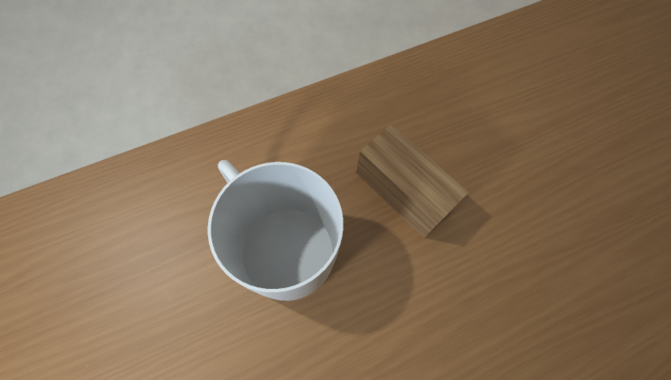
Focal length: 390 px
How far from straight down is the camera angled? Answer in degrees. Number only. 21
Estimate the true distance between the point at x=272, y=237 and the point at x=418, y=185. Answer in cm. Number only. 15.0
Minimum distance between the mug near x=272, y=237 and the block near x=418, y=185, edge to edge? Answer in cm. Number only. 6.1
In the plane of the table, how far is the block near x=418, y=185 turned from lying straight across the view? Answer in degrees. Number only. 46
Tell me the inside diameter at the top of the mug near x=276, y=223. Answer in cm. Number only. 9.5
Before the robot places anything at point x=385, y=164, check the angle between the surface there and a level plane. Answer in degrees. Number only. 0
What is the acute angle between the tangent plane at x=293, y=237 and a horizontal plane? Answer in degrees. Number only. 0
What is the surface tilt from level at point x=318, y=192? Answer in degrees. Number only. 89
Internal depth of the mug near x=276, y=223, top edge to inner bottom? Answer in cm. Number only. 10.2
